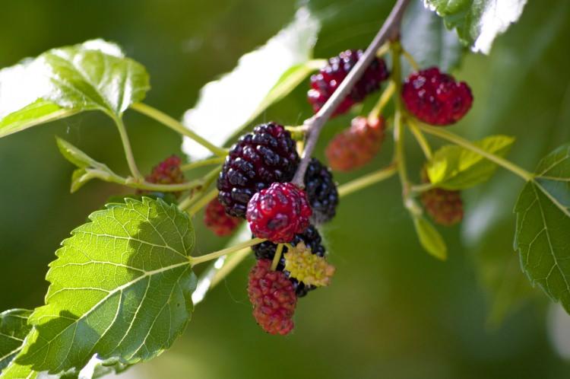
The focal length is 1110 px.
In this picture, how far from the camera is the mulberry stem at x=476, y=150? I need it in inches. 10.4
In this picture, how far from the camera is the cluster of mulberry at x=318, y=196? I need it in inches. 10.0
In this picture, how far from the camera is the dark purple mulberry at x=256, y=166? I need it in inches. 9.3
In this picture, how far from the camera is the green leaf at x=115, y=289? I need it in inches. 9.0
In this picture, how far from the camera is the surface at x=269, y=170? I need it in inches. 9.3
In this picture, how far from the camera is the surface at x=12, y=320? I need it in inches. 9.3
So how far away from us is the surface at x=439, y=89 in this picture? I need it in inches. 10.6
